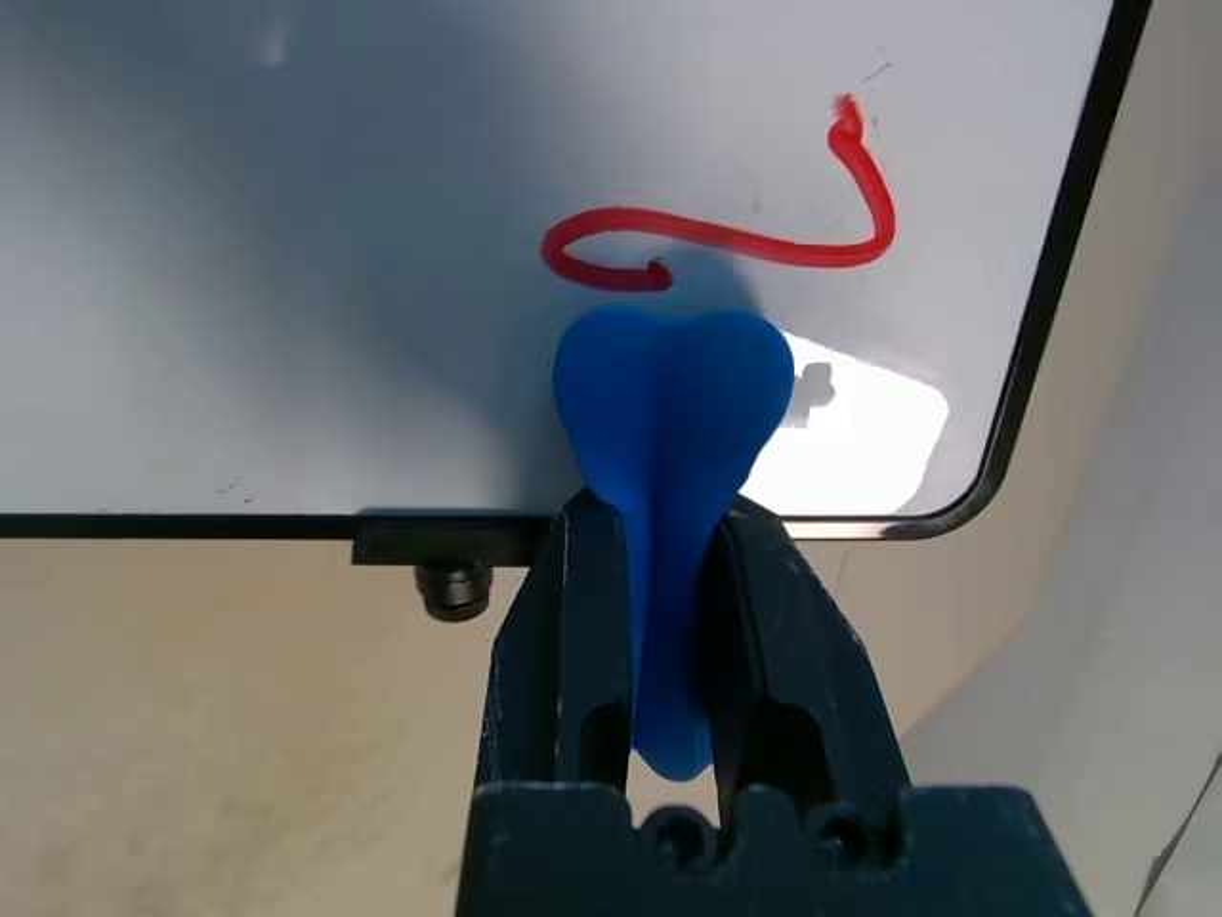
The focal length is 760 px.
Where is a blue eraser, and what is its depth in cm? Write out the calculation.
Location: (673, 411)
Edges: (667, 776), (674, 316)
Apparent span = √((674 − 667)² + (776 − 316)²) = 460 px
Actual span ≈ 7.0 cm
Depth = focal length × actual span / apparent span = 760 × 7.0 / 460 = 11.6 cm
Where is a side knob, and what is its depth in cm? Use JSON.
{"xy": [453, 589], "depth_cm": 15.0}
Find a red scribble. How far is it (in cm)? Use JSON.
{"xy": [726, 239], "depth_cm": 12.7}
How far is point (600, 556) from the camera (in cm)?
9.9
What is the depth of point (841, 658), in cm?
8.6
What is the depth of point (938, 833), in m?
0.062
